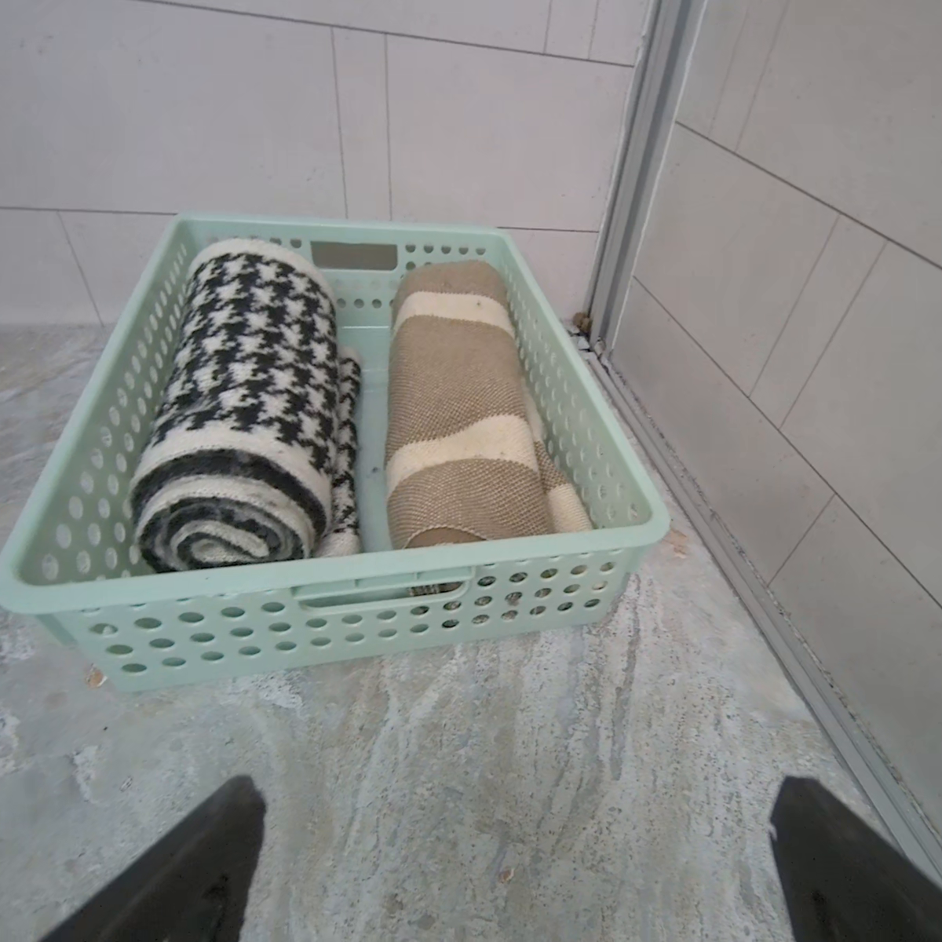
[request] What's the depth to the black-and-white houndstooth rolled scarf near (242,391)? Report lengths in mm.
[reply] Depth: 271 mm.
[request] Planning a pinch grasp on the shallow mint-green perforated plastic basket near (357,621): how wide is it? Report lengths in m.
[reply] Just about 0.258 m.
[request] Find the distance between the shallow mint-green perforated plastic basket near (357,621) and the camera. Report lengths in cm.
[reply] I'd estimate 23.7 cm.
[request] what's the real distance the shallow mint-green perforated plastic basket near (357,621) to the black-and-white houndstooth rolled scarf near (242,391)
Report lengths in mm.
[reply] Best guess: 128 mm.
